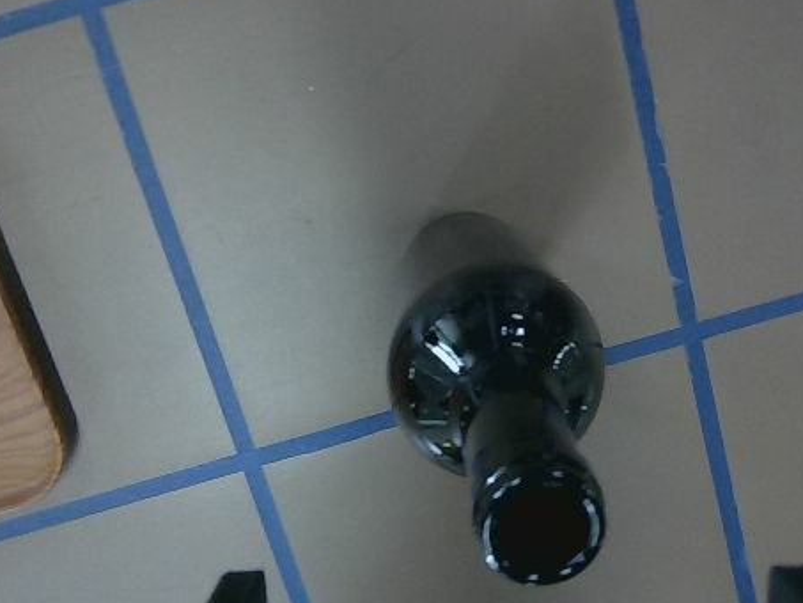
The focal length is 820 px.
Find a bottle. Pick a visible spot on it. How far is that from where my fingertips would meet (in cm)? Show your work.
Where the fingertips would meet: pixel (511, 589), depth: about 16.0 cm
Bottle: pixel (497, 360), depth: about 24.5 cm
Forward = object depth - fingertip depth = 24.5 - 16.0 = 8.5 cm
Right of the fingertips: about 0.2 cm
Down from the fingertips: about -3.8 cm
Straight-line distance = sqrt(forward^2 + right^2 + down^2) = sqrt(8.5^2 + 0.2^2 + (-3.8)^2) = 9.3 cm
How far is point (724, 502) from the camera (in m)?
0.452
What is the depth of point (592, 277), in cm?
41.9
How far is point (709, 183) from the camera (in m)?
0.410
